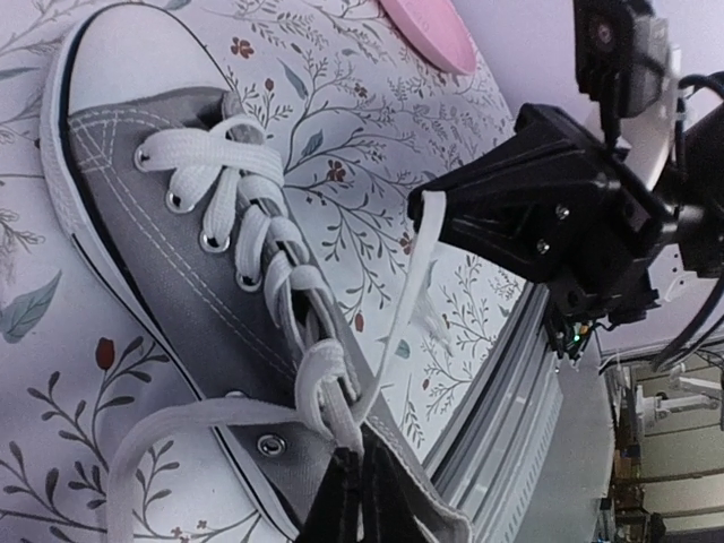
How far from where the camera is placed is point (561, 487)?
1.312 feet

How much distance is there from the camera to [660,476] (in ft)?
9.607

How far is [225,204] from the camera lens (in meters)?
0.105

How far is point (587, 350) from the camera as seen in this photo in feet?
2.012

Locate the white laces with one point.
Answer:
(328, 385)

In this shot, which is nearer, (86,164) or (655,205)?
(86,164)

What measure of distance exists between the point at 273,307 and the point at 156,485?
0.286ft

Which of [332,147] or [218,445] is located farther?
[332,147]

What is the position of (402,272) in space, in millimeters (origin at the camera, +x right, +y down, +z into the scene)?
(28, 4, 252)

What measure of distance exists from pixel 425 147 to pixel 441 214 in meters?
0.203

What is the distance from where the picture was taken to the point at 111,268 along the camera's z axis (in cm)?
10.6

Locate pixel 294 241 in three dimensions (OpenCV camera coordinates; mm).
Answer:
(-18, -7, 110)

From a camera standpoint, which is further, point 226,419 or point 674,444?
point 674,444

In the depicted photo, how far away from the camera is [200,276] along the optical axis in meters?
0.106

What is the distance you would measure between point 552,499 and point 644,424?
103.0 cm

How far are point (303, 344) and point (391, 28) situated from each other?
1.204 ft

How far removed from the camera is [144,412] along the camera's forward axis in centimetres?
12.0

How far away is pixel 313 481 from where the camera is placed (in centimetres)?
11.4
